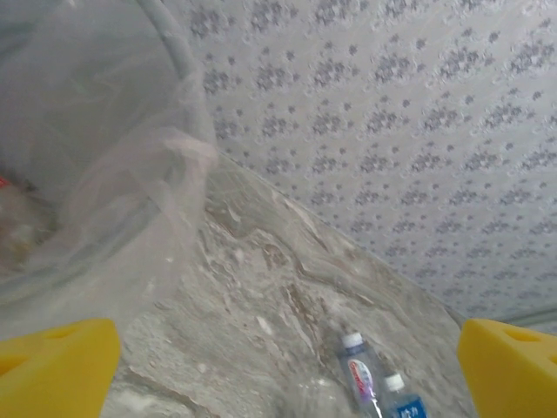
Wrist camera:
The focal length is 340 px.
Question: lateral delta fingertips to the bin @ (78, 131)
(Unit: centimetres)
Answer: left 17

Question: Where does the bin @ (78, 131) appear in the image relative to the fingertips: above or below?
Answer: above

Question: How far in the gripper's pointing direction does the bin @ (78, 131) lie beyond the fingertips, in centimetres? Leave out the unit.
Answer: 21

